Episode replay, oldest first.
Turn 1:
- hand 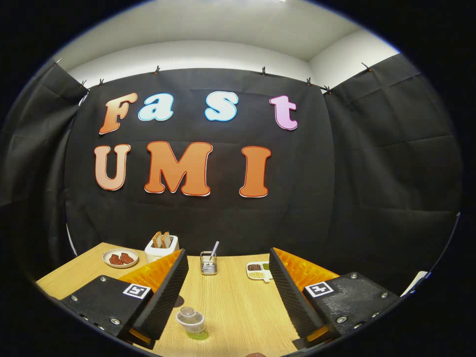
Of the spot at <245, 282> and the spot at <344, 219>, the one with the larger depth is the spot at <344, 219>.
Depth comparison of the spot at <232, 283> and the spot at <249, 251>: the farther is the spot at <249, 251>.
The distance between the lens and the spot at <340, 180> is 0.851 m.
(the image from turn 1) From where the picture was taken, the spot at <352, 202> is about 0.744 m away.
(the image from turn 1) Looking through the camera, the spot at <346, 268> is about 0.640 m away.
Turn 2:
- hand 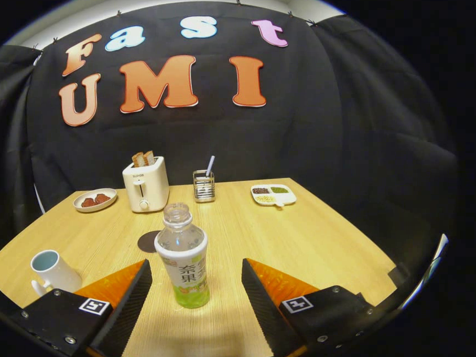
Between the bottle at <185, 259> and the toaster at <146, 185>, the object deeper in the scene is the toaster.
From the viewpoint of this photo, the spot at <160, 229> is 0.403 m away.
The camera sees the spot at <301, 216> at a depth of 0.476 m.
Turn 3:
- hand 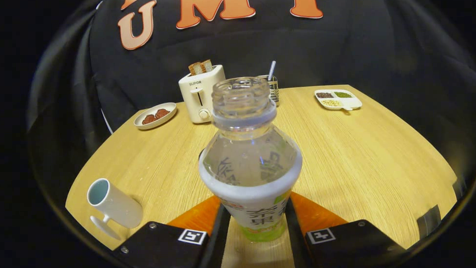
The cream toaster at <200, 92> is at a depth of 0.403 m.
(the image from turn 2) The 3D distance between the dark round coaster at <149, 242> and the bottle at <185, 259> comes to 0.257 m.
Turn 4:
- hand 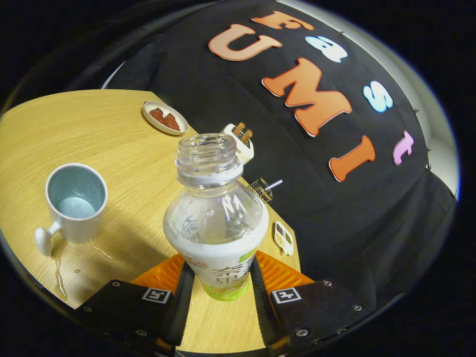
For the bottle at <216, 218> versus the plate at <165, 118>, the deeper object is the plate.
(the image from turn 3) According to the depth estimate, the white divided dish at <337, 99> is 0.417 m from the camera.
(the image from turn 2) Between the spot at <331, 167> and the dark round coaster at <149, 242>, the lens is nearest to the dark round coaster at <149, 242>.
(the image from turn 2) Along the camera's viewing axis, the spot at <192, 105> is 0.660 m out.
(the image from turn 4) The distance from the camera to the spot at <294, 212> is 0.777 m.
